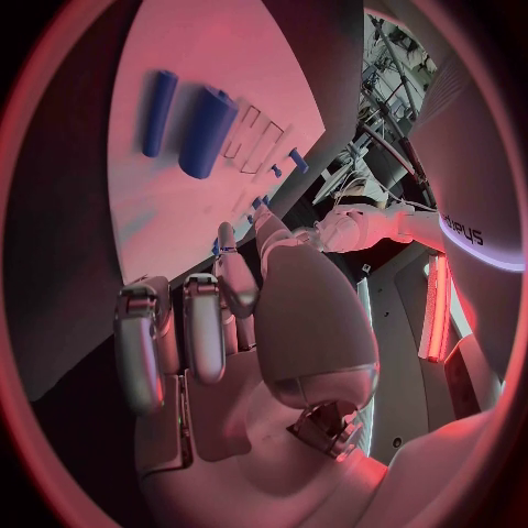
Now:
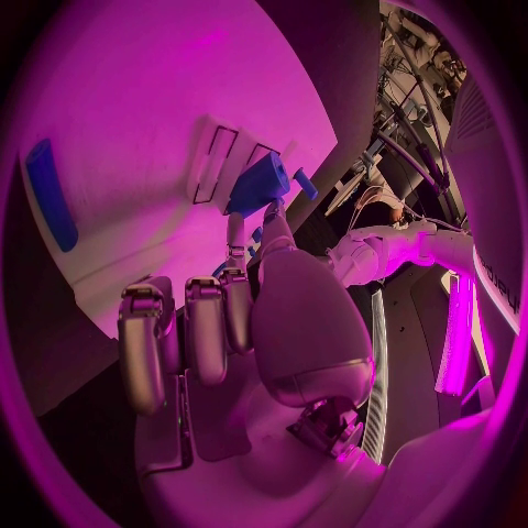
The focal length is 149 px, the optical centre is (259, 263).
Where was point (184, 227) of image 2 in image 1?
[208, 179]
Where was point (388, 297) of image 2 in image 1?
[373, 285]
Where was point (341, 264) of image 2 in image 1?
[326, 232]
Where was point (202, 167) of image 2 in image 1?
[235, 131]
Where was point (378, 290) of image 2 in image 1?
[364, 279]
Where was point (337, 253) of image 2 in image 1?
[323, 224]
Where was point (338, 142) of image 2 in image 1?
[326, 130]
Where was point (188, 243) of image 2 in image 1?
[207, 197]
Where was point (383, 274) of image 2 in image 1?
[363, 245]
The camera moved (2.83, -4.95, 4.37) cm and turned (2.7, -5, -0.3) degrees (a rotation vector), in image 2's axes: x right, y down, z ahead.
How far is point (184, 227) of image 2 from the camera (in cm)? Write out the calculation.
Match in image 1: (208, 179)
Lens distortion: too large to triangulate
Depth by eye ≈ 14.2 cm
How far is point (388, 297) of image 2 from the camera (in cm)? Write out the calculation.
Match in image 1: (373, 285)
Lens distortion: too large to triangulate
Depth by eye ≈ 197.9 cm
